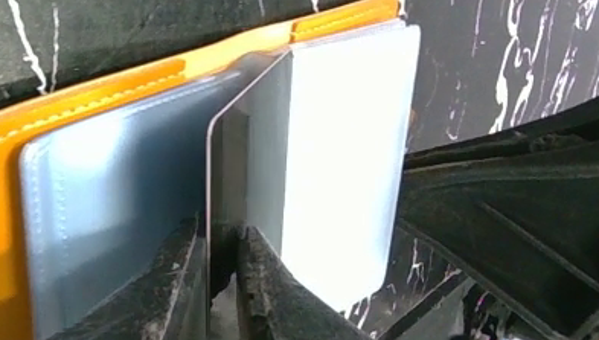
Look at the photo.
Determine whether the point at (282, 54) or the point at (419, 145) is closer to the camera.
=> point at (282, 54)
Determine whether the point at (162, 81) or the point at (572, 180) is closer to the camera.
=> point at (162, 81)
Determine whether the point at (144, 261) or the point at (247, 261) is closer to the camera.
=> point at (247, 261)
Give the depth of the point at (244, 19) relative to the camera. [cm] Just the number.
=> 16.1
